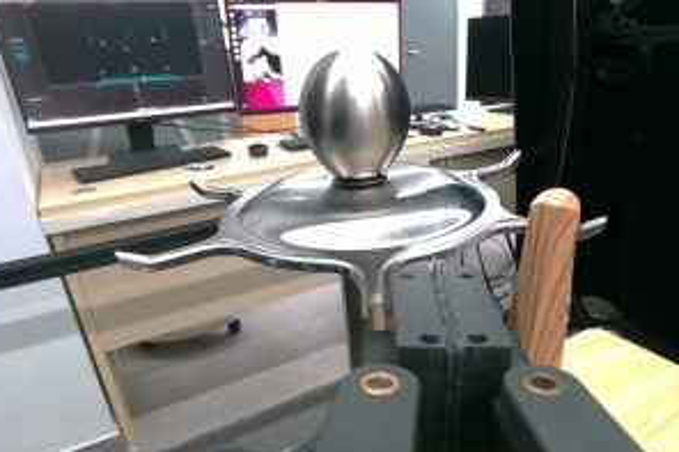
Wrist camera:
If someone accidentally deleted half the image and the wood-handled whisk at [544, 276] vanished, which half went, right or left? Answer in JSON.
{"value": "right"}
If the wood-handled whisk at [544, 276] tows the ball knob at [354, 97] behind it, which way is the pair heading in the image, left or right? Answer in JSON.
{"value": "right"}
